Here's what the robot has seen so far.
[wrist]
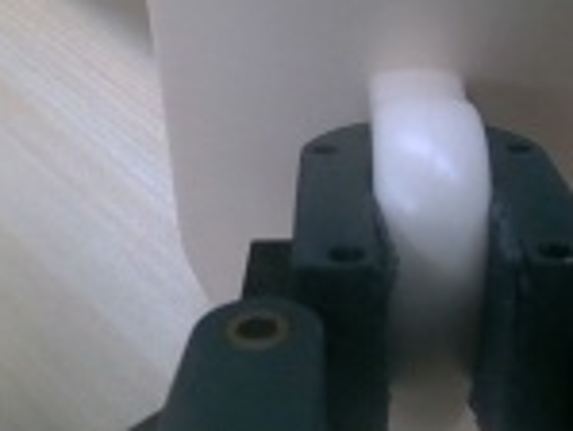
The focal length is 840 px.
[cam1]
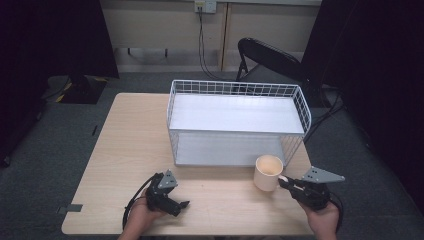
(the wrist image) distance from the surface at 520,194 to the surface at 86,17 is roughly 20.2 cm
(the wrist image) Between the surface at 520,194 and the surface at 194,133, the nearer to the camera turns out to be the surface at 520,194.
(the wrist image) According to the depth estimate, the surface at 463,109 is 9.0 cm from the camera.
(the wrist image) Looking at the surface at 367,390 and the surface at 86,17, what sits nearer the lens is the surface at 367,390.
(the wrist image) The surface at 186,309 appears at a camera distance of 20.0 cm.
